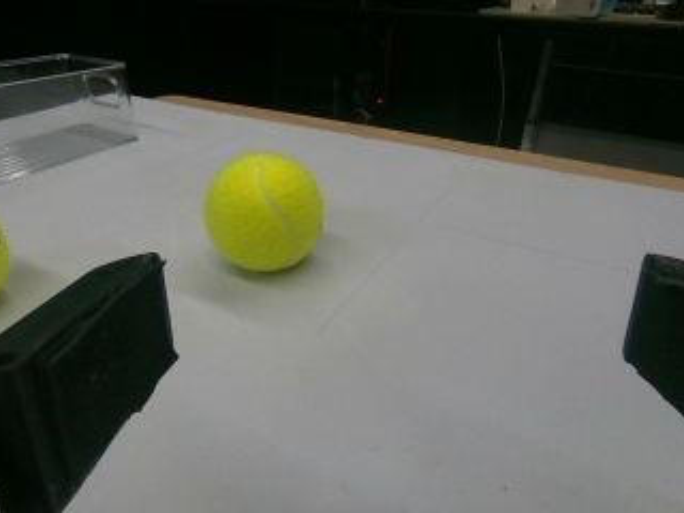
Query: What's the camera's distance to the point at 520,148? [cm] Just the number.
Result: 161.6
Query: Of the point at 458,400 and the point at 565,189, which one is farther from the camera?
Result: point at 565,189
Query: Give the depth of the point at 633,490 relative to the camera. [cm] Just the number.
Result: 15.9
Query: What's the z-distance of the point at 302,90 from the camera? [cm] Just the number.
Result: 152.9
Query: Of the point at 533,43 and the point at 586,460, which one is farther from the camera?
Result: point at 533,43
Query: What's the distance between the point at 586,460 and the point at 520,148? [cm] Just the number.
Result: 161.2
